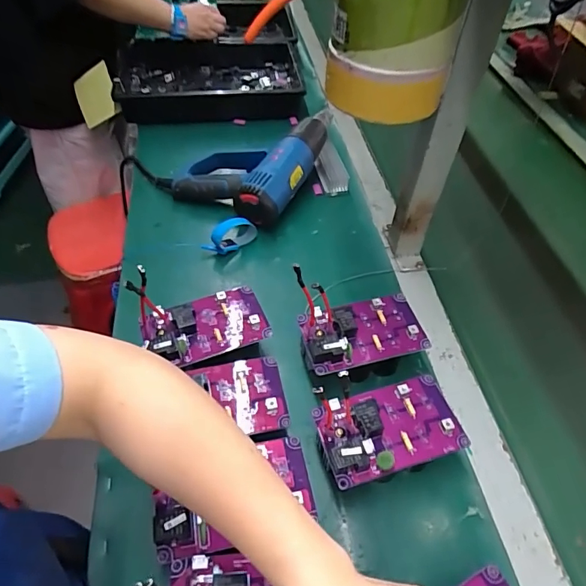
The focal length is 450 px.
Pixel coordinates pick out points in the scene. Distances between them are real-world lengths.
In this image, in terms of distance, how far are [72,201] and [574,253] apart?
1.135 meters

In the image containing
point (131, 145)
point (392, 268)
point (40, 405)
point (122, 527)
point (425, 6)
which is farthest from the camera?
point (131, 145)

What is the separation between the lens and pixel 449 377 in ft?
1.837

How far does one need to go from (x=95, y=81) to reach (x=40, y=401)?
767 millimetres

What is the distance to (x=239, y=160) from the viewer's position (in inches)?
29.49

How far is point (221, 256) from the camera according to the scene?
0.670 meters

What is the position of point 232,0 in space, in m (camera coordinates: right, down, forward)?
(-0.145, -0.695, 1.080)

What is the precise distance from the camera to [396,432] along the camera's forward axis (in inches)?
18.00

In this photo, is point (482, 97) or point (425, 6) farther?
point (482, 97)

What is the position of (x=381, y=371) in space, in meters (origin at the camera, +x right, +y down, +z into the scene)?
(0.108, 0.096, 0.553)

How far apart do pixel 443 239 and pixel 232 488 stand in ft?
1.830

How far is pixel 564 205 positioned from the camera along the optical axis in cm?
95.1

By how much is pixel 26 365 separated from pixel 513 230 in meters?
0.637

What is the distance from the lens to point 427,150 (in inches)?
21.15

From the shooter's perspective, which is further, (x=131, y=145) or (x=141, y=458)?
(x=131, y=145)

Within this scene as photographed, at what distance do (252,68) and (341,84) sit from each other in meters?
0.588

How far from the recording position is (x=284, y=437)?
17.59 inches

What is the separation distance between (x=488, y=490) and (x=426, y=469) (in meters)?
0.064

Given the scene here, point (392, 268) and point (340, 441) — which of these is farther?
point (392, 268)

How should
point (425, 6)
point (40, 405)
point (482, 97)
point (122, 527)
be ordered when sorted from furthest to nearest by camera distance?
point (482, 97) → point (122, 527) → point (425, 6) → point (40, 405)

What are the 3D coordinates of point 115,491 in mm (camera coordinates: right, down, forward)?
(-179, 201, 459)

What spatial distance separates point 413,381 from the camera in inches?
19.23

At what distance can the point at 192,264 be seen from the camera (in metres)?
0.676
